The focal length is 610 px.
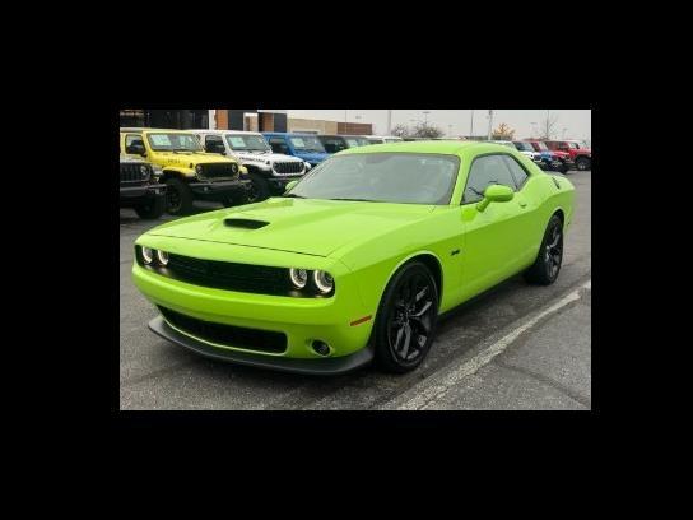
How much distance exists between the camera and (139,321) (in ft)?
15.8

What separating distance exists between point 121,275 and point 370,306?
13.0 ft

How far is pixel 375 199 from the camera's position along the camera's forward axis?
4.46 meters

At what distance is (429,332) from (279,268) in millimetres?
1209

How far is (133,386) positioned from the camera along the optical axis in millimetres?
3595

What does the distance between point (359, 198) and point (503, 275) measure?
4.57 feet

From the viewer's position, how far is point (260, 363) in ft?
11.0

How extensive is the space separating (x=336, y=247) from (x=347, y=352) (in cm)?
58

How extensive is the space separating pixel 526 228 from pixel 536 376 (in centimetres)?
182

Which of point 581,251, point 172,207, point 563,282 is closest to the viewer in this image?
point 563,282

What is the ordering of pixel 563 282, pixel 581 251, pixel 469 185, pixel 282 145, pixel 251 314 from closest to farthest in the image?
pixel 251 314 < pixel 469 185 < pixel 563 282 < pixel 581 251 < pixel 282 145

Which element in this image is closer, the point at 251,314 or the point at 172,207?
the point at 251,314

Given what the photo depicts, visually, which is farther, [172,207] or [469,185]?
[172,207]

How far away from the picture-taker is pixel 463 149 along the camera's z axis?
4.85 m

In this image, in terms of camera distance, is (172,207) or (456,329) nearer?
(456,329)

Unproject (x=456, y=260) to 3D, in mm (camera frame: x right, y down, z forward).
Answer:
(745, 4, 4111)

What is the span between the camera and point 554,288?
19.5 ft

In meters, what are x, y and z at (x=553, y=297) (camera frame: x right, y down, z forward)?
(1.91, 0.35, 5.61)

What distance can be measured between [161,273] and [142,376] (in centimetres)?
64

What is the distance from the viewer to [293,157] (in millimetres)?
14989

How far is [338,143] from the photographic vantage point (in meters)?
19.2

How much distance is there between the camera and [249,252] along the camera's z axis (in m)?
3.30

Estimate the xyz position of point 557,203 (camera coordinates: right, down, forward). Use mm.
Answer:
(2097, -564, 6036)
